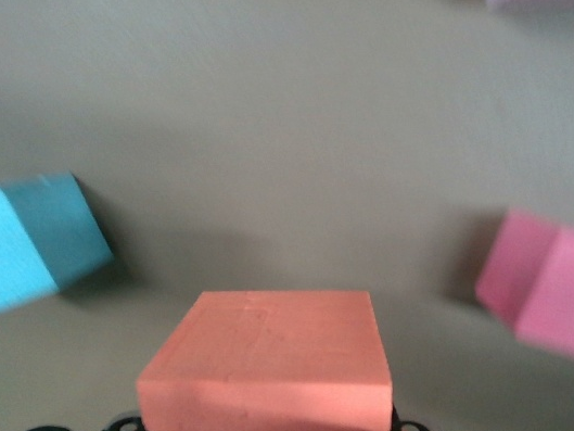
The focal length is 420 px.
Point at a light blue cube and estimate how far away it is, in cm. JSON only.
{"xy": [29, 233], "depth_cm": 21.8}
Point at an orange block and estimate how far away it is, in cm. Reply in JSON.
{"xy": [266, 395], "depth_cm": 10.4}
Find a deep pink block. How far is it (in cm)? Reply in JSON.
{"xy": [572, 290], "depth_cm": 21.3}
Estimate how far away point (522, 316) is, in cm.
21.8
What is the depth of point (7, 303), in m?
0.227
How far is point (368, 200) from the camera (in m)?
0.266
